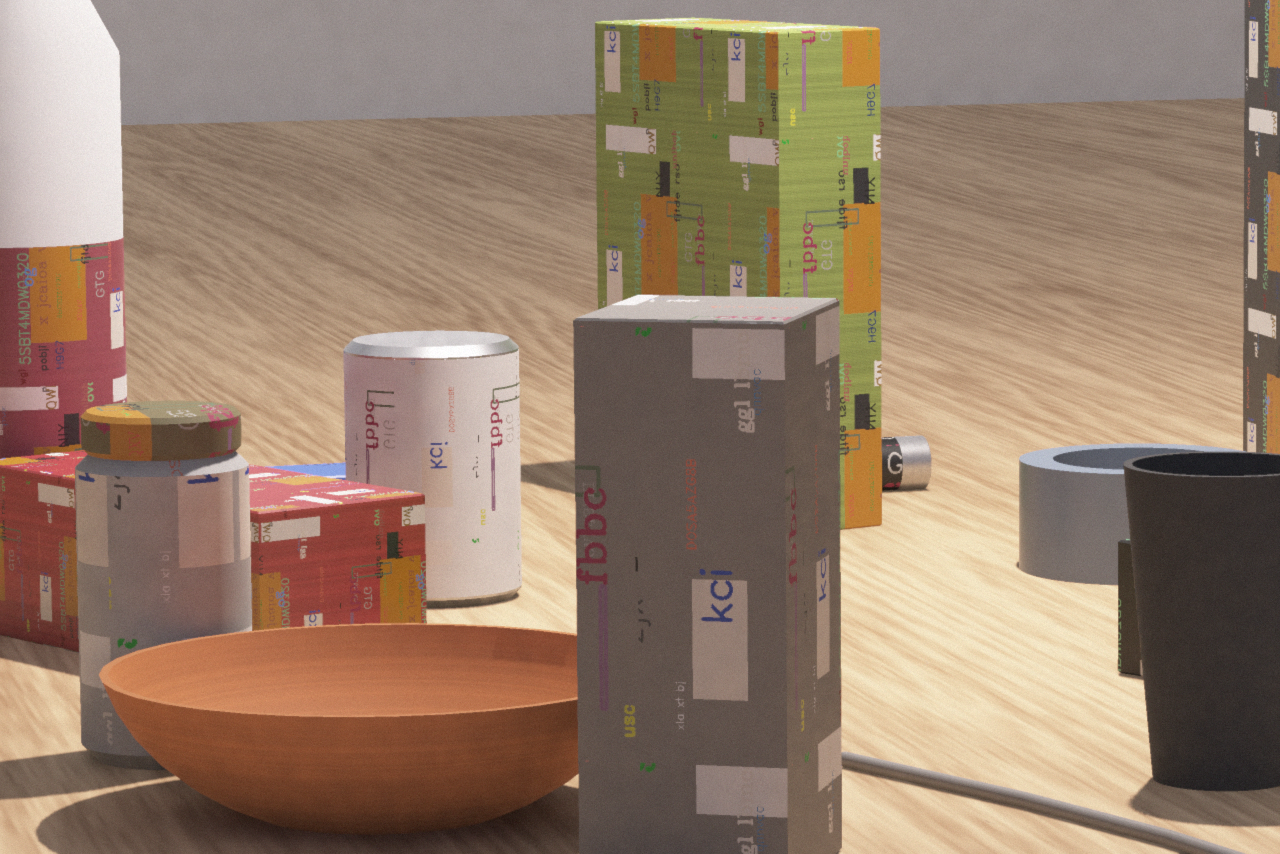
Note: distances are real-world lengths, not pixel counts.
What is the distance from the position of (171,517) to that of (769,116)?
24.39 inches

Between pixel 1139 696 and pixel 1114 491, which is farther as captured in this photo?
pixel 1114 491

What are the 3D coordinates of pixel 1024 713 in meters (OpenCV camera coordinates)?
(0.142, 0.106, 1.911)

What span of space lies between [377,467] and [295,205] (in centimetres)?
215.9

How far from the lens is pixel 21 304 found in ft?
7.001

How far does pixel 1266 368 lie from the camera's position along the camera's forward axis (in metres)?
2.434

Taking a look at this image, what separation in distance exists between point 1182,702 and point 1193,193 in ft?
8.579

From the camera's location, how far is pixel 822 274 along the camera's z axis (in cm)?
236.9

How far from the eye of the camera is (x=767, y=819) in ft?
5.233

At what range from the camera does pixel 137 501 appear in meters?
1.800

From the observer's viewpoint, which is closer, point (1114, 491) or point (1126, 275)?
point (1114, 491)

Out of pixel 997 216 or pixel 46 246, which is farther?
pixel 997 216

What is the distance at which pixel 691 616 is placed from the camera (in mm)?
1593

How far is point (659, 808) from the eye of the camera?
160.4cm

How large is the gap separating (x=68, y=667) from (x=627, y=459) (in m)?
0.499

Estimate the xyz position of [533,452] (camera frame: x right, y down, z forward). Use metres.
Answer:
(-0.055, 0.013, 2.681)

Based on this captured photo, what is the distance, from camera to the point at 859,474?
239.1cm
